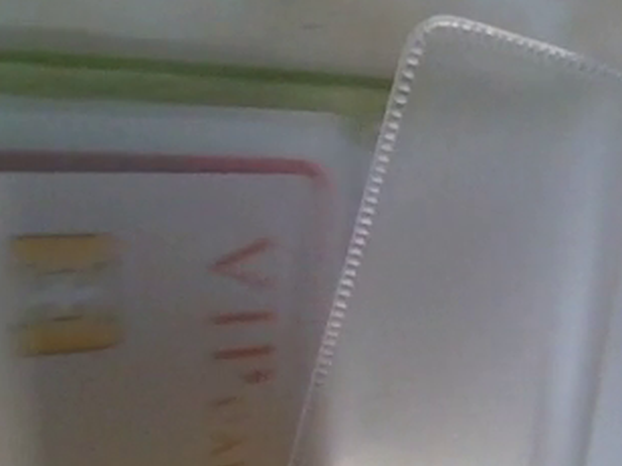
Query: How far is the spot at pixel 352,57 from where the picture was taken?
Result: Approximately 10.2 centimeters.
Query: How far is the pale card at 43,370 from where the picture was taken?
Result: Approximately 7.7 centimeters.
Query: How far is the spot at pixel 255,206 from where the picture was taken?
Result: Approximately 8.5 centimeters.
Query: How far is the spot at pixel 445,23 from where the picture was taken?
Result: Approximately 10.6 centimeters.
Query: How far is the spot at pixel 451,23 from where the picture was taken?
Result: Approximately 10.7 centimeters.
Query: How far is the spot at pixel 51,160 from where the picture was taken?
Result: Approximately 7.7 centimeters.
Query: How far is the spot at pixel 542,124 from where the picture was taken?
Result: Approximately 11.0 centimeters.
